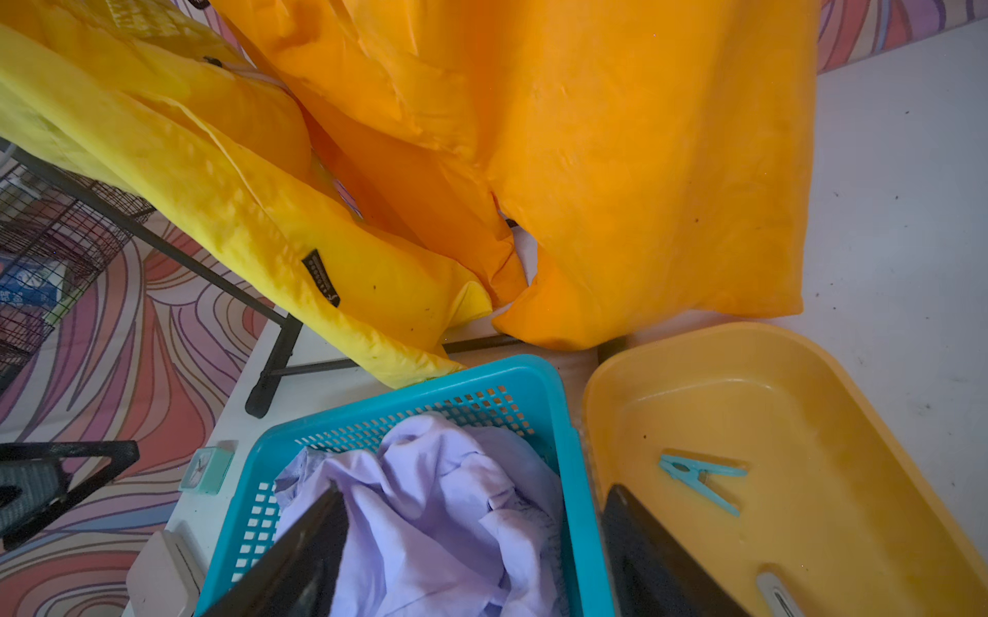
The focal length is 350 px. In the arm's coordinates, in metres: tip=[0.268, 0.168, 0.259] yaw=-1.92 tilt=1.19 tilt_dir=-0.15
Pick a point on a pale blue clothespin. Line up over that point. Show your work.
Pale blue clothespin: pixel (687, 470)
Where the gripper would land: (591, 558)
Offset right in the picture ≈ 0.069 m
Offset up in the picture ≈ 0.061 m
Picture right, in the arm's axes = (cos(yaw), sin(yaw)) = (cos(-1.92), sin(-1.92)) = (-0.342, -0.940)
Picture up, in the arm's axes = (-sin(yaw), cos(yaw)) = (0.940, -0.342)
Move = offset right × picture right + offset up × picture up = 0.069 × (-0.342, -0.940) + 0.061 × (0.940, -0.342) = (0.034, -0.086) m
New position = tip + move = (0.268, 0.168) + (0.034, -0.086) = (0.302, 0.082) m
Length of the move = √(0.034² + (-0.086)²) = 0.092 m
Lined up to begin with (within 0.02 m)? 0.092 ≥ 0.02, so no
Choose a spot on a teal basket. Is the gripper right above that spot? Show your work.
Teal basket: pixel (509, 393)
Where the gripper would land: (591, 558)
Offset right in the picture ≈ -0.053 m
Offset up in the picture ≈ 0.117 m
Picture right, in the arm's axes = (cos(yaw), sin(yaw)) = (cos(-1.92), sin(-1.92)) = (-0.342, -0.940)
Picture up, in the arm's axes = (-sin(yaw), cos(yaw)) = (0.940, -0.342)
Move = offset right × picture right + offset up × picture up = -0.053 × (-0.342, -0.940) + 0.117 × (0.940, -0.342) = (0.128, 0.010) m
New position = tip + move = (0.268, 0.168) + (0.128, 0.010) = (0.396, 0.178) m
Length of the move = √(0.128² + 0.010²) = 0.128 m
Lined up (within 0.02 m)? 0.128 ≥ 0.02, so no
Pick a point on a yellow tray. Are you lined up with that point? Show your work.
Yellow tray: pixel (736, 391)
Where the gripper would land: (591, 558)
Offset right in the picture ≈ 0.123 m
Offset up in the picture ≈ 0.114 m
Picture right, in the arm's axes = (cos(yaw), sin(yaw)) = (cos(-1.92), sin(-1.92)) = (-0.342, -0.940)
Picture up, in the arm's axes = (-sin(yaw), cos(yaw)) = (0.940, -0.342)
Move = offset right × picture right + offset up × picture up = 0.123 × (-0.342, -0.940) + 0.114 × (0.940, -0.342) = (0.065, -0.155) m
New position = tip + move = (0.268, 0.168) + (0.065, -0.155) = (0.333, 0.013) m
Length of the move = √(0.065² + (-0.155)²) = 0.168 m
Lined up (within 0.02 m)? 0.168 ≥ 0.02, so no
